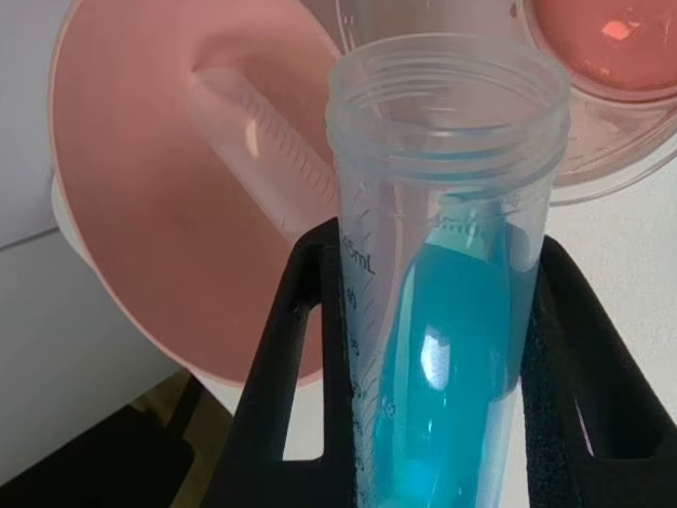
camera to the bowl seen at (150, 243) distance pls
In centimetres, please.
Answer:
29.1
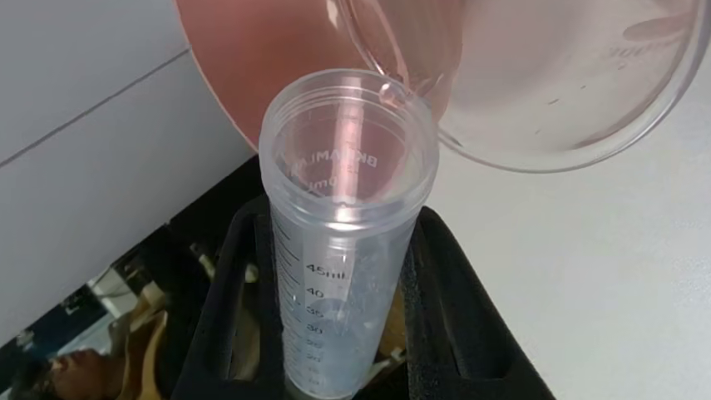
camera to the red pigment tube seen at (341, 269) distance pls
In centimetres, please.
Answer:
11.0
